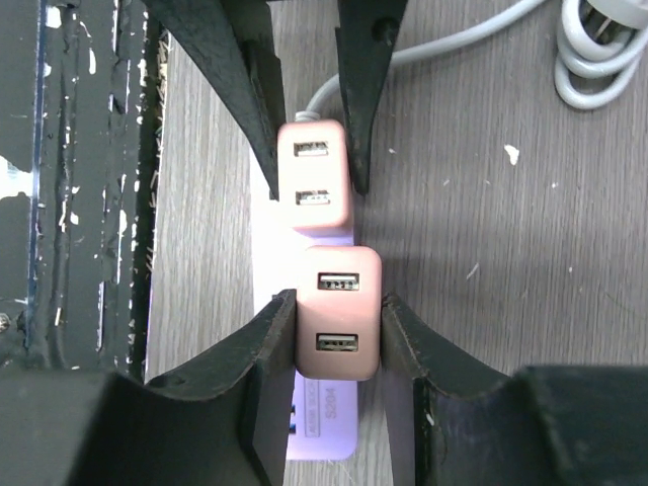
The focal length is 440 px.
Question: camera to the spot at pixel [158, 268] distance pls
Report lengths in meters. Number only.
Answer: 0.25

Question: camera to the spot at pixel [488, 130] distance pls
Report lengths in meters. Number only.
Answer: 0.23

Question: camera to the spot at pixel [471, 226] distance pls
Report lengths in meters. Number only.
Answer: 0.23

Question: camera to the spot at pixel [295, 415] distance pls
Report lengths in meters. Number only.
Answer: 0.21

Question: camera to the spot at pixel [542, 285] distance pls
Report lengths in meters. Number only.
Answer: 0.22

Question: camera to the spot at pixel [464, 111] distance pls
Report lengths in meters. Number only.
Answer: 0.23

